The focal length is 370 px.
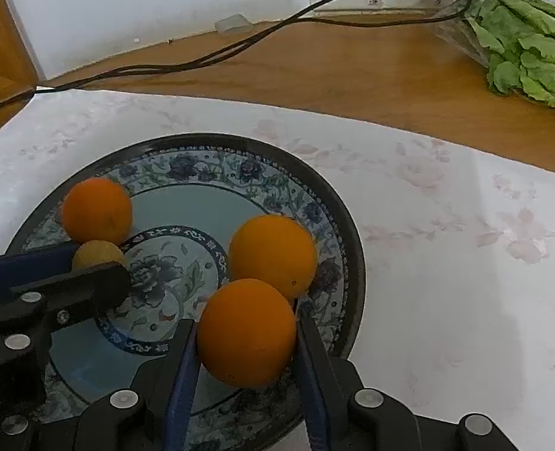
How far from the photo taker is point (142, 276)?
16.2 cm

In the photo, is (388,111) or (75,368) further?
(388,111)

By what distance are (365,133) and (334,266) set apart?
0.115m

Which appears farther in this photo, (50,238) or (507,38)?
(507,38)

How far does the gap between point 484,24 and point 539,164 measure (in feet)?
0.520

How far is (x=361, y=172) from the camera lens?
0.675ft

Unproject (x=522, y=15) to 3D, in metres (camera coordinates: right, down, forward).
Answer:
(0.237, -0.200, 0.252)

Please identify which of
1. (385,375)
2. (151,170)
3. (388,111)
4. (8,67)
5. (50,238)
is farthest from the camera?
(8,67)

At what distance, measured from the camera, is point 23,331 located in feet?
0.274

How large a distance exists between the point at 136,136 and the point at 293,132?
0.372 feet

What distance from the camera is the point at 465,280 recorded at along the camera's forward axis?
0.155 metres

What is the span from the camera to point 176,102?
0.909 ft

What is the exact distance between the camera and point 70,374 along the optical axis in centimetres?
13.1

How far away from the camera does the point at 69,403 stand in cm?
12.0

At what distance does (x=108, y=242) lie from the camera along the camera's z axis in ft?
0.488

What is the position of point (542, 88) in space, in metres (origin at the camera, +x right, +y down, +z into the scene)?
(0.240, -0.124, 0.253)

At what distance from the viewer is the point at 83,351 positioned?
138 millimetres

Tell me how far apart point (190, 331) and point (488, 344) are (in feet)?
0.399

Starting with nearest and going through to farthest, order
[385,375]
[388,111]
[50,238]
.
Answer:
[385,375], [50,238], [388,111]

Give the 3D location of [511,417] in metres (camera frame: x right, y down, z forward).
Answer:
(0.096, 0.075, 0.112)

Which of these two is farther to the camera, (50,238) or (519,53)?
(519,53)

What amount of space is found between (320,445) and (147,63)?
0.375 meters

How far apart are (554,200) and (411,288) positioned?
0.401 ft
